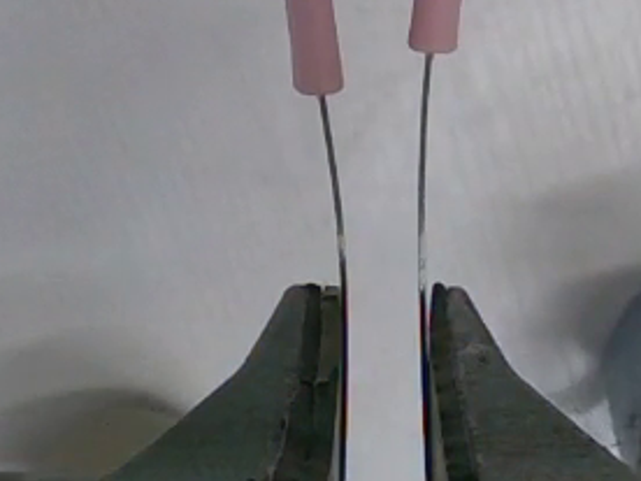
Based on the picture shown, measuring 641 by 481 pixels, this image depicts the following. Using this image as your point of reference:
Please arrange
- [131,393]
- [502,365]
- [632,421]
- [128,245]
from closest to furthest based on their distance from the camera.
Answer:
[502,365]
[632,421]
[128,245]
[131,393]

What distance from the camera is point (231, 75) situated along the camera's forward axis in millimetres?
285

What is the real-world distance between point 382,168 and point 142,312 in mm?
87

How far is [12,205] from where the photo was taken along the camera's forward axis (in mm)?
302

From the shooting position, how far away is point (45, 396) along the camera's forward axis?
331mm

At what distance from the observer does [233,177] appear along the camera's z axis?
299 mm

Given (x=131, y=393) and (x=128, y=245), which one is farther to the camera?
(x=131, y=393)

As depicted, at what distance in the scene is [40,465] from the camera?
0.342 m

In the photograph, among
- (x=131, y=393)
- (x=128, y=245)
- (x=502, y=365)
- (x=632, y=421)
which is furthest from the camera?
(x=131, y=393)

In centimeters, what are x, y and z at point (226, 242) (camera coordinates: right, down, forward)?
(-2.8, 0.0, 30.9)

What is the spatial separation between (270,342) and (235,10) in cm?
17.7

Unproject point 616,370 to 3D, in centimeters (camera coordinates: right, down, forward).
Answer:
(9.3, 4.1, 31.3)

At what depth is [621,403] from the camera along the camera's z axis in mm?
297

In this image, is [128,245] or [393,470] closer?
[128,245]

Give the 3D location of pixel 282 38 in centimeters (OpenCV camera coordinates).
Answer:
(-1.0, -5.6, 28.0)

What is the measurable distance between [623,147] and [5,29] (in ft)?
0.592

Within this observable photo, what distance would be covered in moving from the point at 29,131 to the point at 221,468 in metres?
0.226

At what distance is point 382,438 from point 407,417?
12 mm

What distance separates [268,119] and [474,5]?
67mm

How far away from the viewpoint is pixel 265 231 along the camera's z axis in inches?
12.12

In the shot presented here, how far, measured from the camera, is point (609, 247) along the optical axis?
31.4 centimetres

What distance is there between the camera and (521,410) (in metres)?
0.095

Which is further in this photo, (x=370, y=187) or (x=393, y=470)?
(x=393, y=470)
